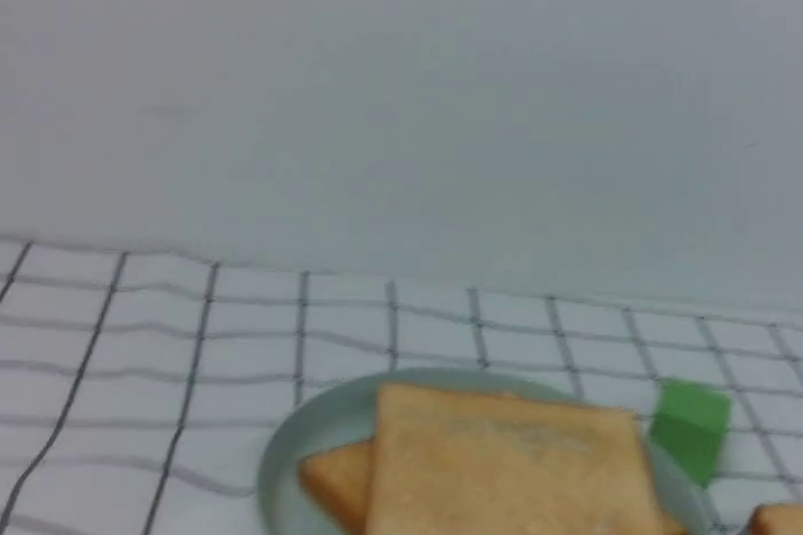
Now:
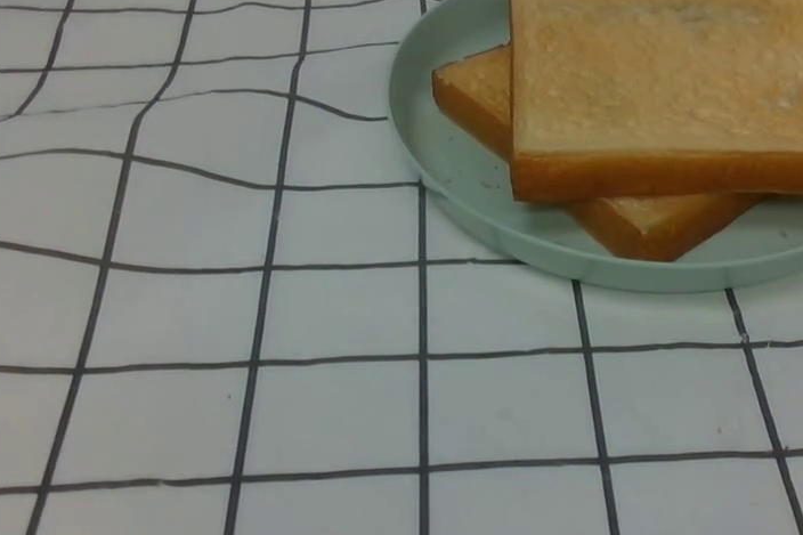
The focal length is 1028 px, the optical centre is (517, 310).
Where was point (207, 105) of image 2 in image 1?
[85, 470]
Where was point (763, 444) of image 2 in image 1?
out of view
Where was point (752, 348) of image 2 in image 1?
out of view
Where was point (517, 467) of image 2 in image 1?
out of view
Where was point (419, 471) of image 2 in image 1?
out of view
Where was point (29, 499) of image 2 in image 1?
out of view
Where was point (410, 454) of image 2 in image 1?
out of view
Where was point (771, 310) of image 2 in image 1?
out of view
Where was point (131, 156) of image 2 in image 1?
[4, 517]
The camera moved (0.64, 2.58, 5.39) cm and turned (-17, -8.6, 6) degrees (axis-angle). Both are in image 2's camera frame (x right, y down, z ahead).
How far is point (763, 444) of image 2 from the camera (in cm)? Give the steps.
Match in image 1: out of view, so can't triangulate
Depth ≈ 27.9 cm
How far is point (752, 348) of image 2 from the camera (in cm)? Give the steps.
Match in image 1: out of view, so can't triangulate
Depth ≈ 30.3 cm
